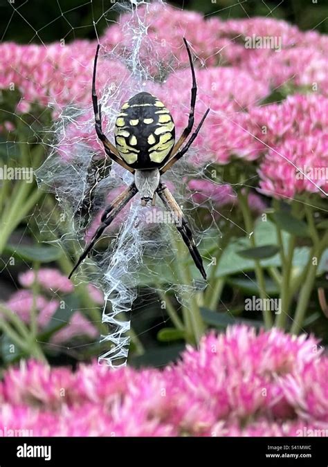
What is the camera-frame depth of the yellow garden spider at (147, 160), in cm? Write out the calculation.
Opposite edges: (185, 39), (68, 277)
Real size across the line of sight ≈ 5.3 cm
Size in pixels = √((185 − 68)² + (277 − 39)²) = 265 px
Focal length ≈ 1610 px
Depth = focal length × real size ÷ size in pixels = 1610 × 5.3 ÷ 265 = 32.2 cm
